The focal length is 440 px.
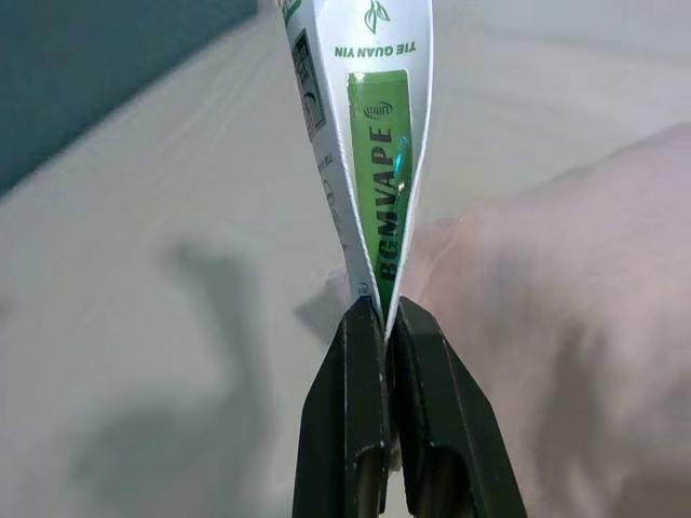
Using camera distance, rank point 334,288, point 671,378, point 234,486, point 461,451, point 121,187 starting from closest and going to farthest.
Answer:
point 461,451 → point 671,378 → point 234,486 → point 334,288 → point 121,187

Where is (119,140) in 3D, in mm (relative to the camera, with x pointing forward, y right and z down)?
(518, -266, -135)

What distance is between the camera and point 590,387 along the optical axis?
0.559 feet

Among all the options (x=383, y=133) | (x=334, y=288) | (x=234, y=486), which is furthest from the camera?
(x=334, y=288)

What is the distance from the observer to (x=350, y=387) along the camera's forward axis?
0.074 meters

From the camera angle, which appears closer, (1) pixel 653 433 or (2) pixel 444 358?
(2) pixel 444 358

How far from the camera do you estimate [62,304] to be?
1.140ft

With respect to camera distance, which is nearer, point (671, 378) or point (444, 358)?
point (444, 358)

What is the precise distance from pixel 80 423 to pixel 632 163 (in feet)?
1.201

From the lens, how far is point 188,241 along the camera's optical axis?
396 mm

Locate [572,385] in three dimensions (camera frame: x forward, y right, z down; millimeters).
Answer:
(176, 92, 53)

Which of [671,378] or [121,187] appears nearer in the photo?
[671,378]

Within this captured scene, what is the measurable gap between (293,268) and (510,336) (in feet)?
0.665

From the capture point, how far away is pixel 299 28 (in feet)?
0.410

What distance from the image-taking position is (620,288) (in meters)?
0.177

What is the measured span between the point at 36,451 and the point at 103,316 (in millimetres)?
101

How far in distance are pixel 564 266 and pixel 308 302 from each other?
0.194m

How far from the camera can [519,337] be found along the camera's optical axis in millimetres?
201

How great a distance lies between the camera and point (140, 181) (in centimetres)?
46.3

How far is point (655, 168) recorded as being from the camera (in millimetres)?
229

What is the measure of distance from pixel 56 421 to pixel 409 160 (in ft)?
0.946

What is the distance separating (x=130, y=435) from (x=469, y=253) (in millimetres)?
232

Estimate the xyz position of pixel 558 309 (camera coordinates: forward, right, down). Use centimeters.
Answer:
(19.0, 9.3, 2.4)
